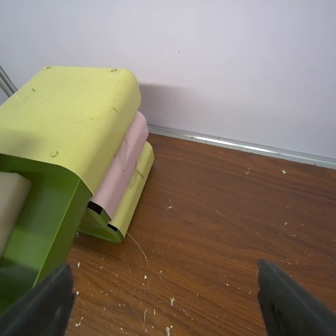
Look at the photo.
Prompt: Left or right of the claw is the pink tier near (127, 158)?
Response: left

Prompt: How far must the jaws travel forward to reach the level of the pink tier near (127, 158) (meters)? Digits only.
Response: 0.252

